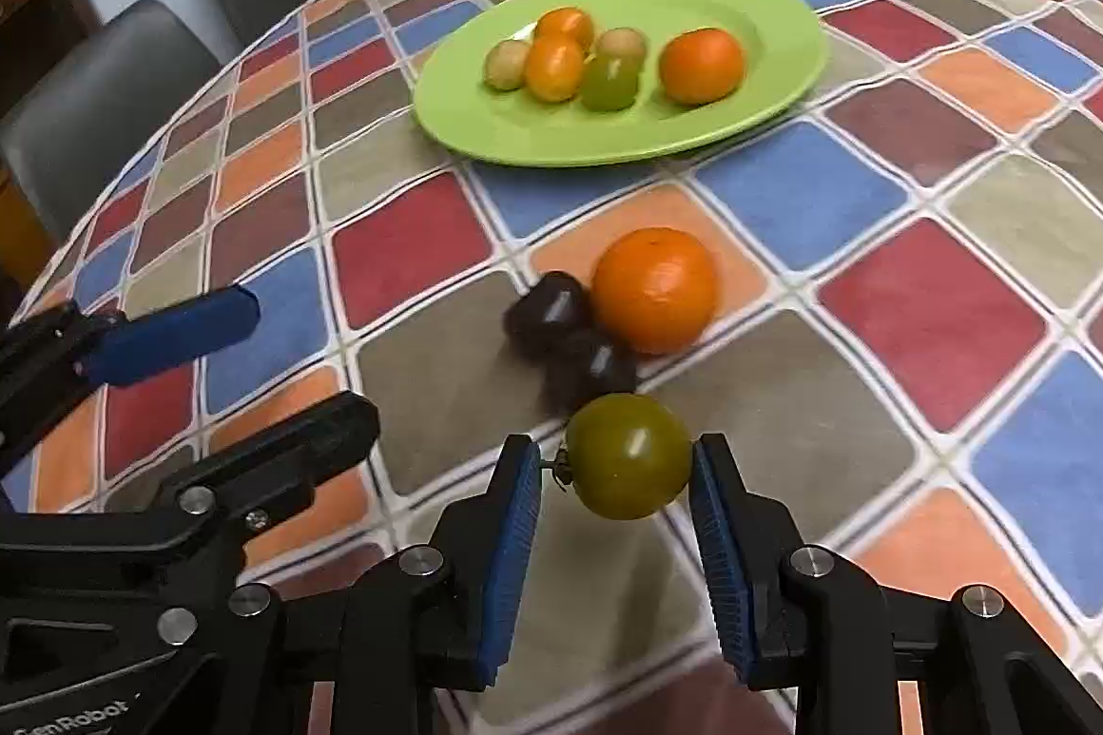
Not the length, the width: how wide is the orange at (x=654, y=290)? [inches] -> 1.5 inches
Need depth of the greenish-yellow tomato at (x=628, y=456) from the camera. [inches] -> 4.3 inches
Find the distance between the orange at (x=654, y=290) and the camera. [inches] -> 6.5 inches
